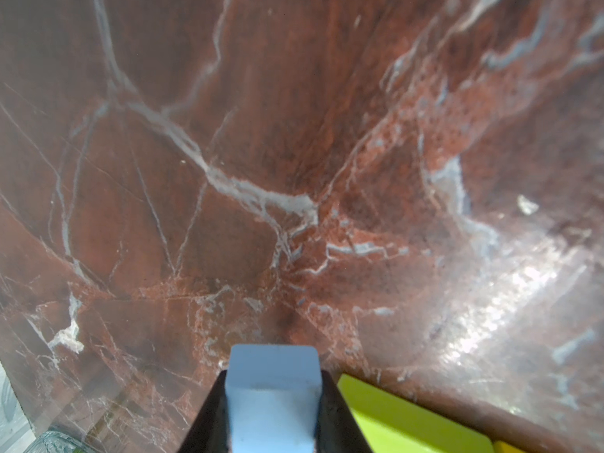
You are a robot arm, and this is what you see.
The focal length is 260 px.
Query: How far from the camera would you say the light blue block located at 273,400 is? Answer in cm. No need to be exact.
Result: 7 centimeters
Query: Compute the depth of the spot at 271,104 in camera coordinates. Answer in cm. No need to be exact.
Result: 8 centimeters
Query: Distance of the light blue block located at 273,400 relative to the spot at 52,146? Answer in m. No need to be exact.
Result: 0.13 meters
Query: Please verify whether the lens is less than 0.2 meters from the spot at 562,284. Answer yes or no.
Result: Yes
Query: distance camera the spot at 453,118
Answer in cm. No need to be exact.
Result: 7 centimeters
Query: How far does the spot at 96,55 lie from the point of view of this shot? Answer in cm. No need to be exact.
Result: 8 centimeters
